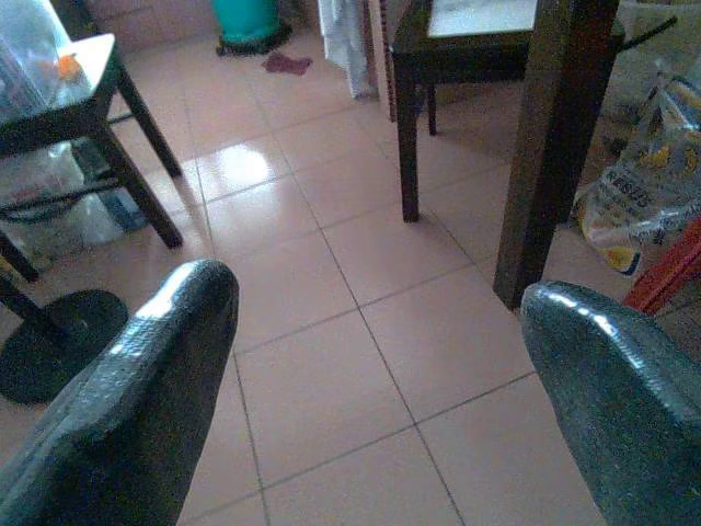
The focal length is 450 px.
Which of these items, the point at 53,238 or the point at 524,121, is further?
the point at 53,238

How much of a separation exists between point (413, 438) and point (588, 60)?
610 millimetres

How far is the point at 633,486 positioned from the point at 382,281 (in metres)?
0.93

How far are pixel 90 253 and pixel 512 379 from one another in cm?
107.5

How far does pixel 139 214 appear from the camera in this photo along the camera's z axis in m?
1.19

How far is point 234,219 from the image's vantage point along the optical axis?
120.5 centimetres

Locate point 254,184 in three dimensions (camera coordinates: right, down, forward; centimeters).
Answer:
(-29.5, -22.4, 130.9)

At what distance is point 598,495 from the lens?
7.7 cm

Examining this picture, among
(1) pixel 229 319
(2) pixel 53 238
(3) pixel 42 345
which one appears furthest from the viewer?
(2) pixel 53 238

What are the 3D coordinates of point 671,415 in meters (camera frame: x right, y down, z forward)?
(0.042, 0.021, 0.059)

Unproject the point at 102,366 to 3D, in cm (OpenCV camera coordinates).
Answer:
(-3.6, 1.5, 6.3)

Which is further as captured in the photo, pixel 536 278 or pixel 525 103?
pixel 536 278

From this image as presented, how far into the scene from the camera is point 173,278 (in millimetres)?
88

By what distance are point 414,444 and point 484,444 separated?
0.12 metres

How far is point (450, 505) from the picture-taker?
679 millimetres

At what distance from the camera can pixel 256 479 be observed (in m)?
0.74

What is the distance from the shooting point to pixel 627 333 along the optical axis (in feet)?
0.24

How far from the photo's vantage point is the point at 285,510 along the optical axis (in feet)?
2.32

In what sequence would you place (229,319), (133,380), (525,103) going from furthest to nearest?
(525,103), (229,319), (133,380)

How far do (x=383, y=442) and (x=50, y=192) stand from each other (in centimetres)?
94.1

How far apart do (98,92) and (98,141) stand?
10.1 cm

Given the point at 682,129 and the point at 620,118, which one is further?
the point at 620,118

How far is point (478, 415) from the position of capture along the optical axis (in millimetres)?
769
